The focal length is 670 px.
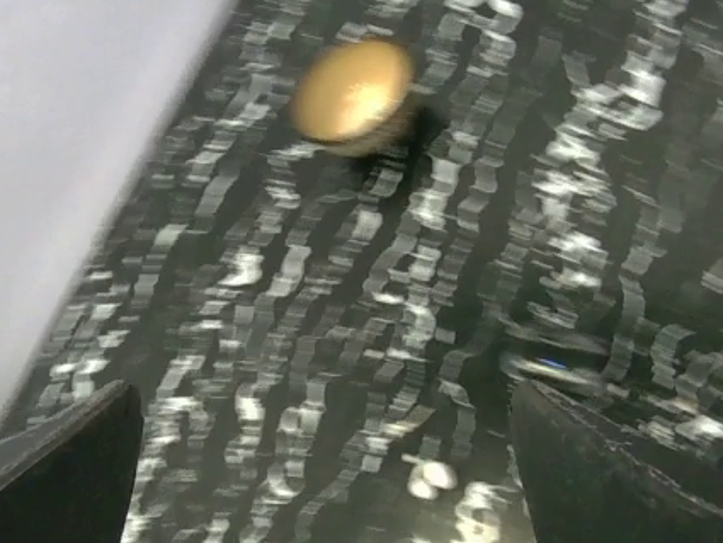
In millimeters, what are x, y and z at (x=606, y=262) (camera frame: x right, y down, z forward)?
(171, -5, 475)

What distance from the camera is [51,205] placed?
29.63 inches

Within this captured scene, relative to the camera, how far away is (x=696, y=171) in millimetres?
474

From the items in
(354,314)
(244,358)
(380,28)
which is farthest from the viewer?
(380,28)

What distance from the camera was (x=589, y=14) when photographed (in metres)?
0.576

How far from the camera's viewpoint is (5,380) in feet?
2.457

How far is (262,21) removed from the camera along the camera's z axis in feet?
2.608

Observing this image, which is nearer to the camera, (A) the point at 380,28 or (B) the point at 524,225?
(B) the point at 524,225

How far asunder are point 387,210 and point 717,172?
0.251 m

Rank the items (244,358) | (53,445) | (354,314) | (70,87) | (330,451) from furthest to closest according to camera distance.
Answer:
(70,87), (244,358), (354,314), (330,451), (53,445)

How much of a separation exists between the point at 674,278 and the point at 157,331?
1.525 ft

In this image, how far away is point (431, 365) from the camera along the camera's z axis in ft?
1.652

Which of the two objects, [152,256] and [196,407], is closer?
[196,407]

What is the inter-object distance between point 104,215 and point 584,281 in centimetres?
56.0

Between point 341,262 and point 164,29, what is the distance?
0.431 m

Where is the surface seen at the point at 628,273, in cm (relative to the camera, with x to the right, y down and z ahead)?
(18.2, 0.2, 46.5)

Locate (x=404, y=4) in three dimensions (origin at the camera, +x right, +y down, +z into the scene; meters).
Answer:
(0.042, -0.269, 0.691)

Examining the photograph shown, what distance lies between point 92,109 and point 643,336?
25.06 inches

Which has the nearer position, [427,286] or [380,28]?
[427,286]

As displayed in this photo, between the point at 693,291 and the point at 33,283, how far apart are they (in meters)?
0.675

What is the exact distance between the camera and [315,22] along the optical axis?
0.746 meters

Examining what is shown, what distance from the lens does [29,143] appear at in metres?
0.719

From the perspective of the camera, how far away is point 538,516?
0.421ft
